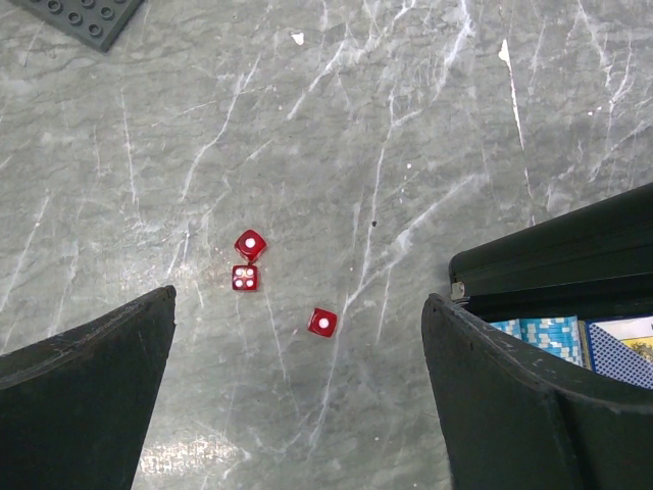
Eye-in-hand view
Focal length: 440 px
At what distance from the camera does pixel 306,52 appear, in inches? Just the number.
13.9
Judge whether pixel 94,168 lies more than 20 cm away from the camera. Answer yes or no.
Yes.
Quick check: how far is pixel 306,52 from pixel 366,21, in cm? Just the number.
5.9
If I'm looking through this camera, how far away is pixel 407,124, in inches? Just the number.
14.1
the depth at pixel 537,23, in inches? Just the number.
15.3
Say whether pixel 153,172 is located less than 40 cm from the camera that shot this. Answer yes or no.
Yes.
